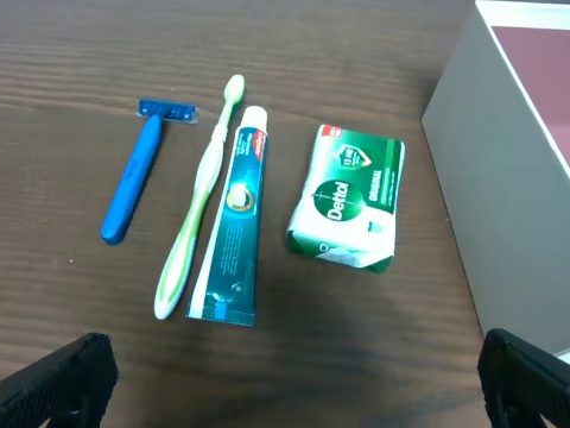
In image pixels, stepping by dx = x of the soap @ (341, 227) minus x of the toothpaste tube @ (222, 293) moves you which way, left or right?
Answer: right
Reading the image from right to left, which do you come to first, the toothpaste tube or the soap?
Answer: the soap
